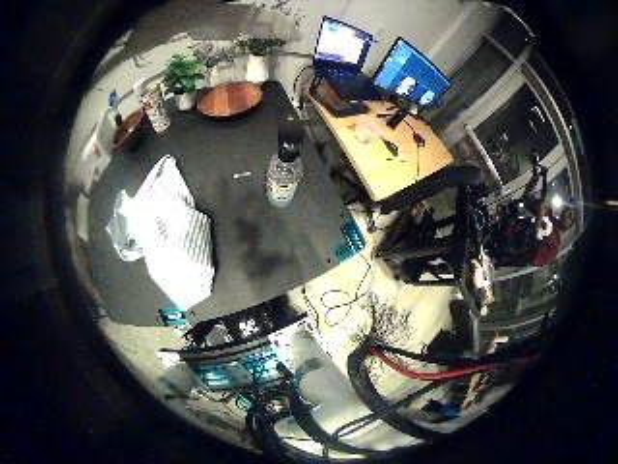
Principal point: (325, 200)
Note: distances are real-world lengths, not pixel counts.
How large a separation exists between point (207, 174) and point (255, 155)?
0.500 ft

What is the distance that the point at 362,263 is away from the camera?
121.2cm

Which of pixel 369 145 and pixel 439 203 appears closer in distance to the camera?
pixel 369 145

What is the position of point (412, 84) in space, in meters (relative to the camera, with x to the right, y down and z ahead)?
(0.647, -0.859, 0.822)

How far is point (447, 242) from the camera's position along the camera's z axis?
0.605 metres

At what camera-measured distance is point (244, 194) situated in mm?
345

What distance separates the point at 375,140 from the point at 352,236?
50.3 centimetres

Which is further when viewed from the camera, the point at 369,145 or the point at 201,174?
the point at 369,145

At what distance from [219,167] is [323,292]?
110.2 cm

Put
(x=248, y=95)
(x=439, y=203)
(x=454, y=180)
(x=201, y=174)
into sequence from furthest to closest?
(x=439, y=203) → (x=454, y=180) → (x=248, y=95) → (x=201, y=174)

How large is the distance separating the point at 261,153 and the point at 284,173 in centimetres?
23.4

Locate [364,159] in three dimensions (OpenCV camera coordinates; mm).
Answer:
(148, -151, 575)

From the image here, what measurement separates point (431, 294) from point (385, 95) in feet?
7.315

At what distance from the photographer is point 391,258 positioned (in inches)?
41.29

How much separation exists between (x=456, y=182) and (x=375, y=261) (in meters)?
1.016

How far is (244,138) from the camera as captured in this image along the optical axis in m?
0.411

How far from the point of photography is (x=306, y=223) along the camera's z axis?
37.4 centimetres

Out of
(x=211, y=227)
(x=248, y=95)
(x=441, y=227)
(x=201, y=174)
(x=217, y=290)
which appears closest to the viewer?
(x=217, y=290)

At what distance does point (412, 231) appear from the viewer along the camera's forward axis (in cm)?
126.9

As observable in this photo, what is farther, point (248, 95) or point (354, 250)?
point (248, 95)

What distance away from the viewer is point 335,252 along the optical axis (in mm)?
375

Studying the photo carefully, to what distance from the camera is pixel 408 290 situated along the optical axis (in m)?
1.237

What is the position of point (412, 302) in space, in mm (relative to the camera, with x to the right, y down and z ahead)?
(915, 1153, 1194)
